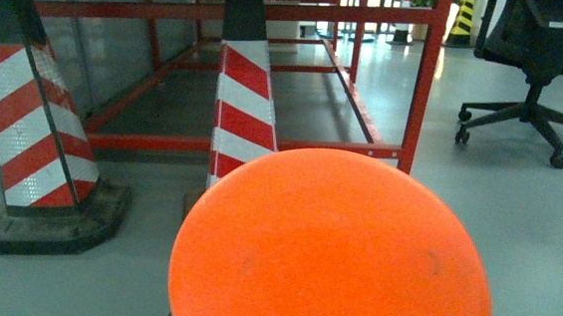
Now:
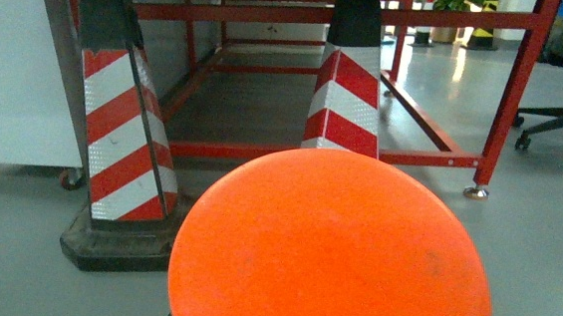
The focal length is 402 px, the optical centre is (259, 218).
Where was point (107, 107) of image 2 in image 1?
[9, 99]
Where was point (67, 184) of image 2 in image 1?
hidden
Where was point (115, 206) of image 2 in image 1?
[26, 193]
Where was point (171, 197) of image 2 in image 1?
[85, 185]
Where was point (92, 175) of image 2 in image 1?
[2, 164]
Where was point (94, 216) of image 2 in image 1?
[8, 203]
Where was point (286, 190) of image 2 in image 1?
moved
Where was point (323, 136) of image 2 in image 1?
[219, 126]
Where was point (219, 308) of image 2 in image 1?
moved
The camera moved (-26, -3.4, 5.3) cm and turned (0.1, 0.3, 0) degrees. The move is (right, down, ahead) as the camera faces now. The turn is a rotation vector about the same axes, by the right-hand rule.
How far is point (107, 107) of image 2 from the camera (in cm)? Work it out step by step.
In image 1: (9, 99)
Lens distortion: small
With the camera's turn undone = (9, 99) rotated by (-0.1, -0.3, 0) degrees = (6, 99)
Disparity in x = 6 − 107 = -101 px
Pixels from centre = 6 − 259 = -253 px
Depth = (focal length × move right − pixels from centre × move ahead) / disparity = (402 × (-26) − (-253) × 5.3) / (-101) = (-10452 − (-1340.9)) / (-101) = -9111.1 / (-101) = 90.2 cm
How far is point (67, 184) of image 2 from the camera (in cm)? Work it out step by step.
In image 1: hidden, so can't triangulate
Depth by eye ≈ 136.4 cm
